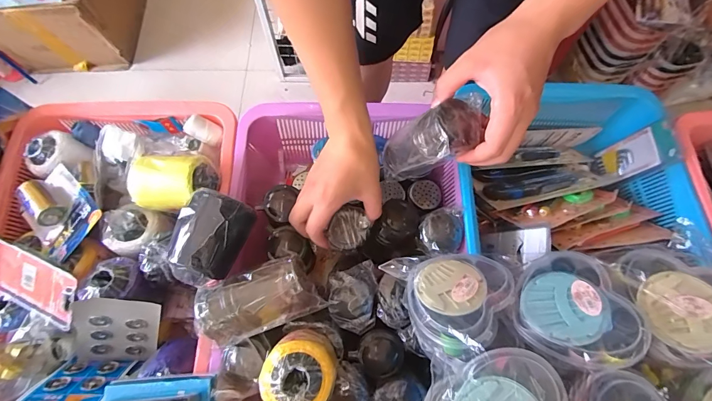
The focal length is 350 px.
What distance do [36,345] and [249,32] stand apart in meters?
1.107

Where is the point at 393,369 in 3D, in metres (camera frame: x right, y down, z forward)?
(0.044, 0.199, 0.414)

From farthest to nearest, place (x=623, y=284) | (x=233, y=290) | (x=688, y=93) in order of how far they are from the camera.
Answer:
(x=688, y=93) > (x=233, y=290) > (x=623, y=284)

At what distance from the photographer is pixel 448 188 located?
0.507 m

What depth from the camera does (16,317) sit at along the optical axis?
1.387 ft

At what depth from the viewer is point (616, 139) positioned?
0.552 meters

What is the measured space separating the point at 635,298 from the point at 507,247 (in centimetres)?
19.3

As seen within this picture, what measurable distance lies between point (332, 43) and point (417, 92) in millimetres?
908

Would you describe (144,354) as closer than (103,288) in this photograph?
No

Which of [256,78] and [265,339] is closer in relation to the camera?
[265,339]

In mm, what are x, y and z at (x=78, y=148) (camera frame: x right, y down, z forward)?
(-400, -75, 507)

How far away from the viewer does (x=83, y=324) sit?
409 mm

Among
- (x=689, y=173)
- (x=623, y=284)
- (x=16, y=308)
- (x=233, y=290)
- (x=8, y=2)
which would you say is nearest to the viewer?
(x=623, y=284)

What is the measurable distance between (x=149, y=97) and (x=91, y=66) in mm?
214

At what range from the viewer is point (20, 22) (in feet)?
3.313

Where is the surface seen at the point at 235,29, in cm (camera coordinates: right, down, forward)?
(-43.2, -60.9, 125.4)

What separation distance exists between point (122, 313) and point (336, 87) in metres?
0.355

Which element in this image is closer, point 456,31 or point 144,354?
point 144,354

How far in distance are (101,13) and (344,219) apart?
1.126m

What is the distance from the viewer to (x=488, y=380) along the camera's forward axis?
0.867ft

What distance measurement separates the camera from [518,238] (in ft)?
1.576

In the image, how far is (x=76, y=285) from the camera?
0.404 m

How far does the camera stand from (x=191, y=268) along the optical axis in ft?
1.237
